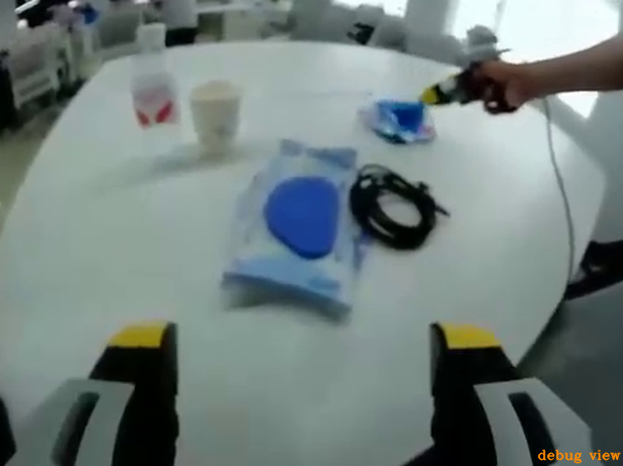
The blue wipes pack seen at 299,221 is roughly 13cm across.
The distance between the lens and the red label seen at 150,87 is 24cm.
